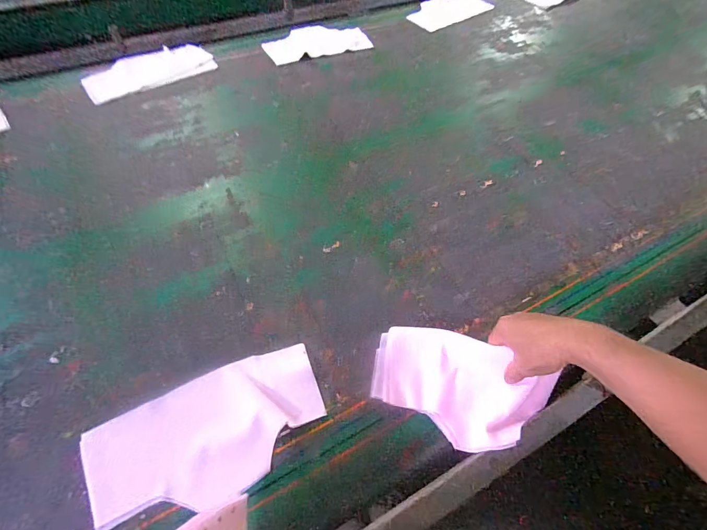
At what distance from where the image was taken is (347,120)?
35.92 inches

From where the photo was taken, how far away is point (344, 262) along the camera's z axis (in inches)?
26.04

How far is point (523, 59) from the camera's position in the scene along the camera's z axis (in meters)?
1.111

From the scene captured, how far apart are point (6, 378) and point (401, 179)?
0.770m

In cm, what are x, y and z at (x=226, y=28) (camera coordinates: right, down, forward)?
(-40.6, -75.7, 113.3)

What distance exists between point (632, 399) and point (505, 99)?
2.890ft

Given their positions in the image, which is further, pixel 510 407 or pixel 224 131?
pixel 224 131

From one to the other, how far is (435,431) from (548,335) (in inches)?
8.43

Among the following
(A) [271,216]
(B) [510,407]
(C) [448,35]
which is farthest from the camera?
(C) [448,35]

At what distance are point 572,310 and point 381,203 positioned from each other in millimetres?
411

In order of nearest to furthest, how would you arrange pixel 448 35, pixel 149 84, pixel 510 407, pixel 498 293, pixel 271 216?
1. pixel 510 407
2. pixel 498 293
3. pixel 271 216
4. pixel 149 84
5. pixel 448 35

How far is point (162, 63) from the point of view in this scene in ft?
3.333

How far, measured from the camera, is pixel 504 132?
3.013ft

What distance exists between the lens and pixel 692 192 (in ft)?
2.682

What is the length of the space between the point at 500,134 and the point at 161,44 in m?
1.025

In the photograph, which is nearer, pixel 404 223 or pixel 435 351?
pixel 435 351

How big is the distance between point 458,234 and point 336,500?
0.502 metres

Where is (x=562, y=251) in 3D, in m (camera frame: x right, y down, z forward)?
(0.409, -0.027, 0.694)

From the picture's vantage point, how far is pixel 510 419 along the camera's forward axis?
492 mm

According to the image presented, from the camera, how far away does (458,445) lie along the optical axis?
0.488 m

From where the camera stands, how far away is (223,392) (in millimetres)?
513

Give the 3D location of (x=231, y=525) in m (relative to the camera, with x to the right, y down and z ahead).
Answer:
(-0.123, 0.261, 0.355)

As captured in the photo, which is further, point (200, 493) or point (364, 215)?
point (364, 215)
